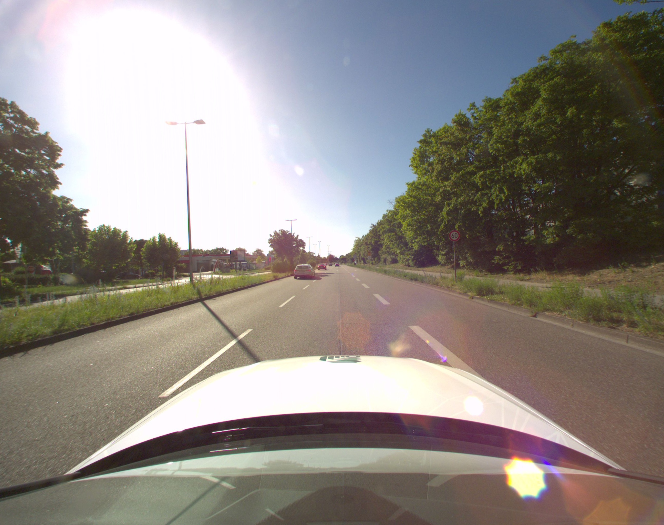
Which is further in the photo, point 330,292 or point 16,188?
point 16,188

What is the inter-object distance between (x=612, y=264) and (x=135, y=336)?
1702 cm

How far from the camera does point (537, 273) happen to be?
12.7 meters

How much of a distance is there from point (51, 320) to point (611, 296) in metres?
13.3

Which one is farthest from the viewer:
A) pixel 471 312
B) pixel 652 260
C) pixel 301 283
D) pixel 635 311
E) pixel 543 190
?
pixel 301 283

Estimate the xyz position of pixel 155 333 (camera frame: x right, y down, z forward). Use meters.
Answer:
(-4.14, 1.64, 5.67)

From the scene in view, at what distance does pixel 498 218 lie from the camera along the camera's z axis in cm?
1429

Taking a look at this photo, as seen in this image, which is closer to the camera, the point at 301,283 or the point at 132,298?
the point at 132,298

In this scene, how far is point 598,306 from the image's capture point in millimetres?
5594

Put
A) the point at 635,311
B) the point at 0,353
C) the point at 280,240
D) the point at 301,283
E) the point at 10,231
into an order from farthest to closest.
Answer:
1. the point at 280,240
2. the point at 10,231
3. the point at 301,283
4. the point at 635,311
5. the point at 0,353

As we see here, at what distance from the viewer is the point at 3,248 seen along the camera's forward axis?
69.8ft

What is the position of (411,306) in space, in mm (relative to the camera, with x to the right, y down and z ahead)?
(2484, 1505, 8278)

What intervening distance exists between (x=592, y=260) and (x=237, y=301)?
16.4 metres

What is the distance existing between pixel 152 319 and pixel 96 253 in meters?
38.8

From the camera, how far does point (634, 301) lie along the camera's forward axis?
5.69 meters

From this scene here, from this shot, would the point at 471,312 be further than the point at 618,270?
No

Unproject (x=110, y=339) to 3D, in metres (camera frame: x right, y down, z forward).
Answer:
(-4.83, 1.65, 5.30)

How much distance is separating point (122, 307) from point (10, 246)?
24557mm

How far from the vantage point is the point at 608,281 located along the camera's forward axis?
30.5 ft

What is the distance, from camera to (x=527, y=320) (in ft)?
20.1

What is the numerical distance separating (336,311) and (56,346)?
6236mm

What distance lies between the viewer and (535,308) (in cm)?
663

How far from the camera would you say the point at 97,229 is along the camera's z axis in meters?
35.4
